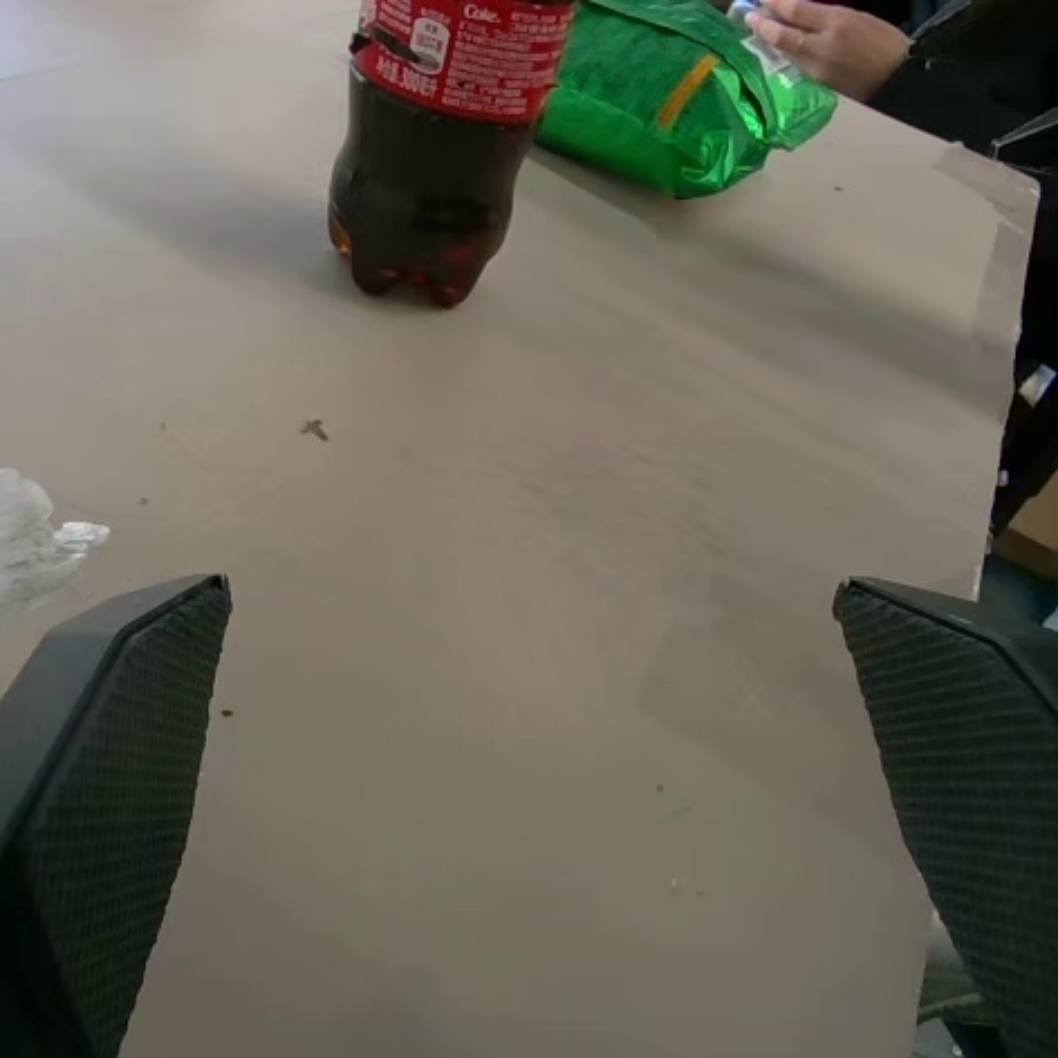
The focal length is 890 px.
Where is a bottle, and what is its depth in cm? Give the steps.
Position in the image: (453, 77)
Endpoints: (351, 125), (523, 156)
Size in the image = sqrt((523 - 351)^2 + (156 - 125)^2) = 175 px
Actual size: about 4.9 cm
Depth = focal length * actual size / size in the image = 890 * 4.9 / 175 = 24.9 cm
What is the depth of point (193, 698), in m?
0.092
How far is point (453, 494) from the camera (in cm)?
21.9
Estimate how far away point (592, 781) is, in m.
0.168
